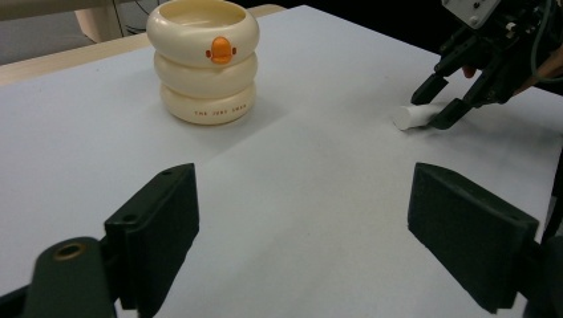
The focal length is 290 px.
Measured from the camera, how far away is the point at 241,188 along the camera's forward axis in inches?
9.83

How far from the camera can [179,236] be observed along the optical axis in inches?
3.31

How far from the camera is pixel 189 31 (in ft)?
0.778

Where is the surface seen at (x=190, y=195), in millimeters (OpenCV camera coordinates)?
(-29, 12, 93)

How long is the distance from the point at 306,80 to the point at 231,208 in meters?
0.235

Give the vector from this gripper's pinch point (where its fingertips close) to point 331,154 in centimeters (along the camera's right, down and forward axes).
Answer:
(4.1, -1.2, 18.0)

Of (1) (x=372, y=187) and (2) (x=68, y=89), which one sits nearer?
(1) (x=372, y=187)

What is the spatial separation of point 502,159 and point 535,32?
5.26 inches

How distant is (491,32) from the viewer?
25.9 cm

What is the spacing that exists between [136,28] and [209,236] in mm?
1938

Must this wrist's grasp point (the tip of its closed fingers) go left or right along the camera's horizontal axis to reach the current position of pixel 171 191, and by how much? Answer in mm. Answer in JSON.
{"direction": "left", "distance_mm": 40}

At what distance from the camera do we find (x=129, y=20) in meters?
1.717

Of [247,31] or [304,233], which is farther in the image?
[247,31]

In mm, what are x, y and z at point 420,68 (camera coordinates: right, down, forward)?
(226, -149, 467)

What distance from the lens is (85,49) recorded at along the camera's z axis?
44.3cm

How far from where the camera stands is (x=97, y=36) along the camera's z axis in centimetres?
177.3

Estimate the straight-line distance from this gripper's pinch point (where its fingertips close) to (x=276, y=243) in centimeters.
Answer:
11.7

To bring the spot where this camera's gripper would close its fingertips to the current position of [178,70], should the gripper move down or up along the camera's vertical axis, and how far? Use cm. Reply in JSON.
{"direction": "up", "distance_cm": 8.8}

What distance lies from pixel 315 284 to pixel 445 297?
9.2 centimetres

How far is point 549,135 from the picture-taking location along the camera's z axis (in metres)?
0.361

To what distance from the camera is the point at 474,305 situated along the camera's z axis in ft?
0.646

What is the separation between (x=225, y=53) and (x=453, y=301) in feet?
0.841

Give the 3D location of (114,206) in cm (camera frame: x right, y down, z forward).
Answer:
(-13.1, 3.7, 22.5)

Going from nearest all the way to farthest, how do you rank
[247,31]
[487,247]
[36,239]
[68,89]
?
1. [487,247]
2. [36,239]
3. [247,31]
4. [68,89]

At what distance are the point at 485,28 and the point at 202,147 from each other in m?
0.284

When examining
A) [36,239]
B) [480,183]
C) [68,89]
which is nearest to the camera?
[36,239]
